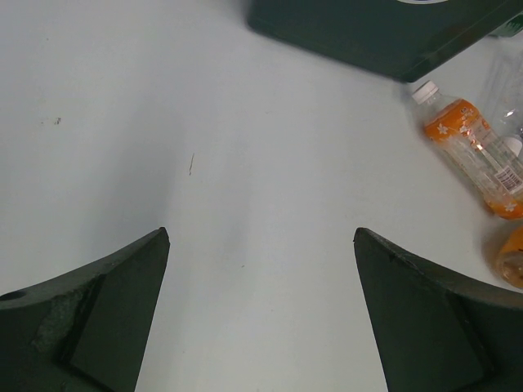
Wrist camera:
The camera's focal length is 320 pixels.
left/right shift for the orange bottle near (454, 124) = 9.7 inches right.
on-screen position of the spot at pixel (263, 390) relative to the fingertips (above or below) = Below.
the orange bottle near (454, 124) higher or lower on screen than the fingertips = Higher.
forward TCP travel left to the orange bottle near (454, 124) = 9.8 inches.
